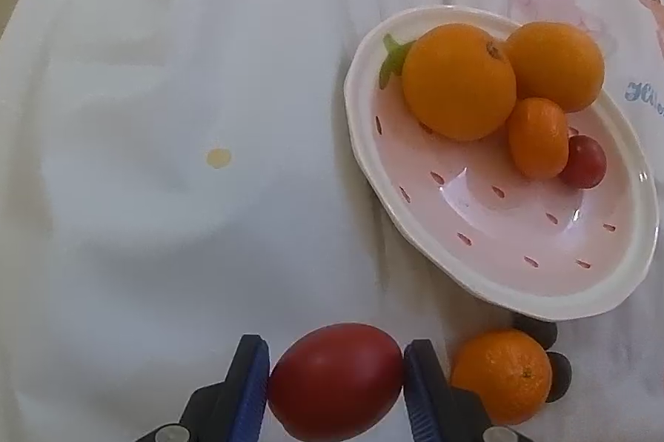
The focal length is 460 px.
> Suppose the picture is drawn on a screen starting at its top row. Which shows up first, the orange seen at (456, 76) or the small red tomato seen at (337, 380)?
The orange
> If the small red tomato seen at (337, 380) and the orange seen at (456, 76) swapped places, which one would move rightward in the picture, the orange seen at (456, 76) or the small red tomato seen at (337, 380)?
The small red tomato
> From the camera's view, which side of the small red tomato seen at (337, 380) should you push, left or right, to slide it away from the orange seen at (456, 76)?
Right
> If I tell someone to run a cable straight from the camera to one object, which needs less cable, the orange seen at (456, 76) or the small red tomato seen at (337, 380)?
The small red tomato
